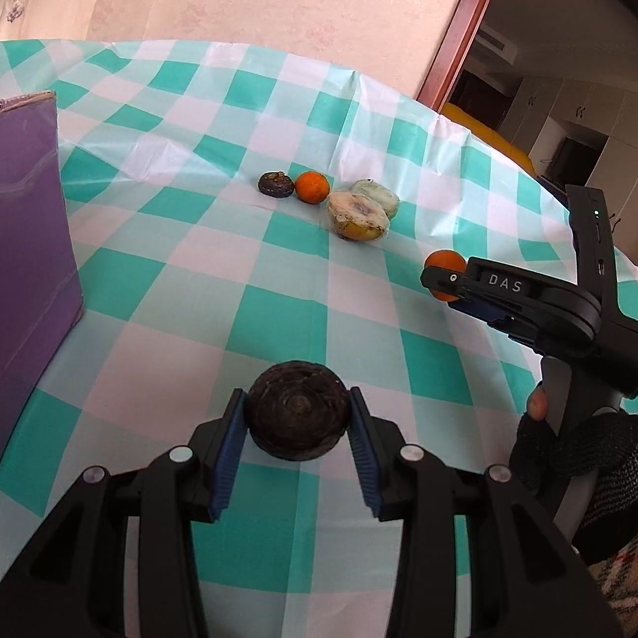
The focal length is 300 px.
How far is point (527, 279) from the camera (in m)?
0.122
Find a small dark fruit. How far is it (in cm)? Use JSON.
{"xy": [276, 184], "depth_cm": 29.1}
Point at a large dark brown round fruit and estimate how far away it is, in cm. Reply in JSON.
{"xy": [298, 406], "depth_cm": 10.8}
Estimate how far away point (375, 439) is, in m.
0.084
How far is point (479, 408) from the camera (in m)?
0.182
